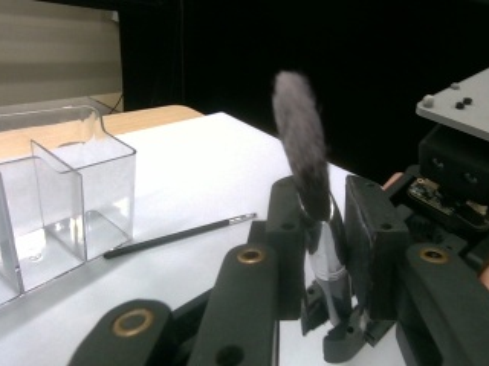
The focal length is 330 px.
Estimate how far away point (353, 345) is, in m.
0.141
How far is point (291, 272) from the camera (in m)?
0.075
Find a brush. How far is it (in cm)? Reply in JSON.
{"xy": [320, 238], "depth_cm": 8.4}
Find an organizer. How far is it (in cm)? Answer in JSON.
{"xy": [52, 166], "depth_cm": 19.3}
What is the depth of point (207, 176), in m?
0.401
